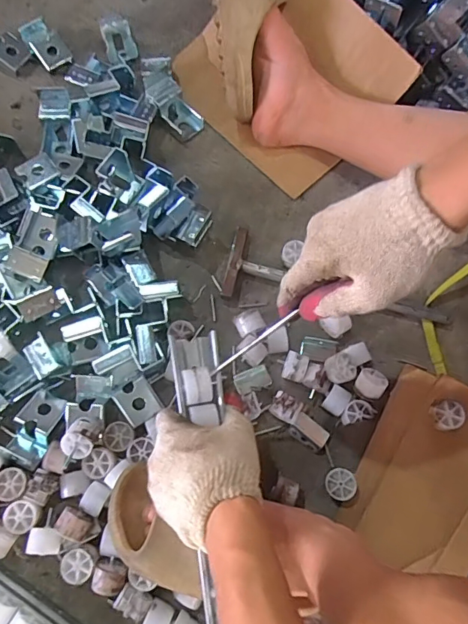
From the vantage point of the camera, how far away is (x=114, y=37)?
2.382 ft

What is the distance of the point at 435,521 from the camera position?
50.6 centimetres

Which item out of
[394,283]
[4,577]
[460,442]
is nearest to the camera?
[394,283]

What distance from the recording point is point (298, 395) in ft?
1.87

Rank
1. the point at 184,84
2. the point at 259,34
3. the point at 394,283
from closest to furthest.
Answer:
the point at 394,283
the point at 259,34
the point at 184,84

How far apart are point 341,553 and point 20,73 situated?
794mm

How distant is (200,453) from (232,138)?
0.48 meters

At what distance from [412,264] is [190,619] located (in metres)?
0.44

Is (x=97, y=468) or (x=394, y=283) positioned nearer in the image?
(x=394, y=283)

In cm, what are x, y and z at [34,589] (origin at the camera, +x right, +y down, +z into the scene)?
(-21.7, 30.3, 49.3)

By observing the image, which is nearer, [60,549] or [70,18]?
[60,549]

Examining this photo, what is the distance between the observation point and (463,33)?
573 mm

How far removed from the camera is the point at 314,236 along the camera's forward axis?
1.063 ft

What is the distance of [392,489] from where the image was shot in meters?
0.52

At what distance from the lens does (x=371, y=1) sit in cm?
59.5

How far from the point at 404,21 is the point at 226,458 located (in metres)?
0.67

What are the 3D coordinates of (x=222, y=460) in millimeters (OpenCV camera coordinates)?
(-10, 124, 376)

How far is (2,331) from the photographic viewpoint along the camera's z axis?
1.812ft

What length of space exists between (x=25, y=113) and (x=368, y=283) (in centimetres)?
62.5

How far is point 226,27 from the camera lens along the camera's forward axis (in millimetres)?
587

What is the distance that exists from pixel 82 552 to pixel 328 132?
0.60m

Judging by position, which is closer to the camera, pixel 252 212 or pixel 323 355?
pixel 323 355

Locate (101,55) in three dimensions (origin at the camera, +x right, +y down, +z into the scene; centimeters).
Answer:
(-21.3, -41.3, 72.6)
